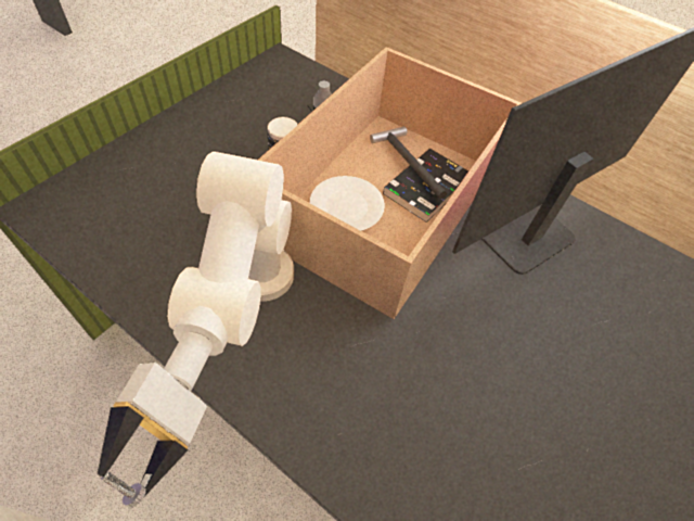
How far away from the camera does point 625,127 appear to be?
1.072m

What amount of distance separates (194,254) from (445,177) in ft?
2.244

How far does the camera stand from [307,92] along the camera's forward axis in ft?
5.022

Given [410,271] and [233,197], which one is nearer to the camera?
[233,197]

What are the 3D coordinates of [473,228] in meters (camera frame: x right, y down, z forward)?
(0.257, -0.065, 0.976)

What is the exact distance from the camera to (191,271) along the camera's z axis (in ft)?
2.556

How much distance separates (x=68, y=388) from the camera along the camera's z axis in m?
1.644

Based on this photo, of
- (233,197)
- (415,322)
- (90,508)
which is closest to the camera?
(233,197)

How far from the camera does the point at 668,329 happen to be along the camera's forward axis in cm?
111.2

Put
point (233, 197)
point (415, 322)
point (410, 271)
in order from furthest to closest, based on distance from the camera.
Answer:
point (415, 322) → point (410, 271) → point (233, 197)

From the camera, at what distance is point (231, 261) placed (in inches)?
30.45

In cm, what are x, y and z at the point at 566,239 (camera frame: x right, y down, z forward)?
(56.5, -5.4, 123.6)

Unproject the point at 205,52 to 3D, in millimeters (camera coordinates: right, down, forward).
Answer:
(-425, -624, 1444)

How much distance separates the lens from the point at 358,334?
1.051 m

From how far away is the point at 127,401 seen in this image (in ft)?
2.037

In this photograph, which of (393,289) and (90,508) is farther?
(90,508)

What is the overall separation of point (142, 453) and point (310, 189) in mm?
1014

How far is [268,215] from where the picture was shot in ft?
2.662

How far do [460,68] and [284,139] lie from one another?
2.584 feet

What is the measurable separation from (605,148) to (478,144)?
344mm

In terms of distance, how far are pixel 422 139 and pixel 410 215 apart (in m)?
0.306

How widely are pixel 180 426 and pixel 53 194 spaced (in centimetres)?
85.0
